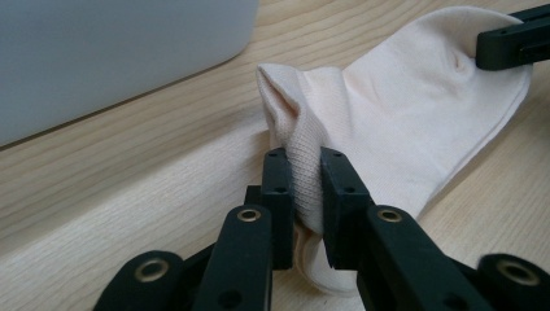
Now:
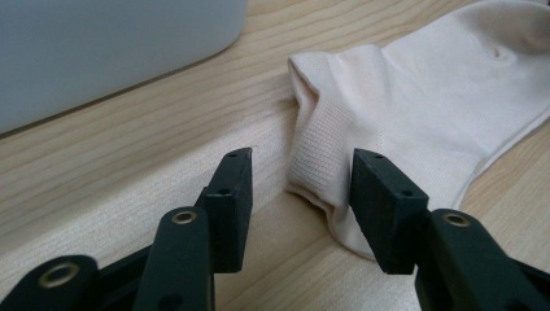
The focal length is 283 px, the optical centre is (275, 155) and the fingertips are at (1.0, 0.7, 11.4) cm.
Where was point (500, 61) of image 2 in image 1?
[458, 73]
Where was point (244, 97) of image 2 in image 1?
[254, 97]
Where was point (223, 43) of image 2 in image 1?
[235, 51]
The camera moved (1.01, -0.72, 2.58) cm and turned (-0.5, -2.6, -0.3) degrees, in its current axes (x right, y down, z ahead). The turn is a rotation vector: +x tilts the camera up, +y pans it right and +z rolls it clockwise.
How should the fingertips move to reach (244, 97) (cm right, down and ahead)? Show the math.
Match in image 1: (254, 97)
Lens distortion: small
Corrected for the turn = (254, 97) rotated by (0.5, 2.6, 0.3) degrees = (267, 94)
Shift in x = 267 − 244 = 23 px
Pixels from centre = 267 − 275 = -8 px
Depth = (focal length × move right − pixels from centre × move ahead) / shift = (283 × 1.01 − (-8) × 2.58) / 23 = (285.83 − (-20.64)) / 23 = 306.47 / 23 = 13.3 cm
Right of the camera = (x − centre x) × depth / focal length = (244 − 275) × 13.3 / 283 = -1.5 cm
Down from the camera = (y − centre y) × depth / focal length = (97 − 155) × 13.3 / 283 = -2.7 cm
Offset = (right, down, depth) − fingertips = (-1.5, -2.7, 13.3) − (1.0, 0.7, 11.4) = (-2.5, -3.4, 1.9) cm
Between the fingers? no
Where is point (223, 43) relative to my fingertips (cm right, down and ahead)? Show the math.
Match in image 1: (235, 51)
Lens distortion: small
Corrected for the turn = (235, 51) rotated by (0.5, 2.6, 0.3) degrees = (248, 49)
Shift in x = 248 − 223 = 25 px
Pixels from centre = 248 − 275 = -27 px
Depth = (focal length × move right − pixels from centre × move ahead) / shift = (283 × 1.01 − (-27) × 2.58) / 25 = (285.83 − (-69.66)) / 25 = 355.49 / 25 = 14.2 cm
Right of the camera = (x − centre x) × depth / focal length = (223 − 275) × 14.2 / 283 = -2.6 cm
Down from the camera = (y − centre y) × depth / focal length = (43 − 155) × 14.2 / 283 = -5.6 cm
Offset = (right, down, depth) − fingertips = (-2.6, -5.6, 14.2) − (1.0, 0.7, 11.4) = (-3.6, -6.3, 2.8) cm
Between the fingers? no
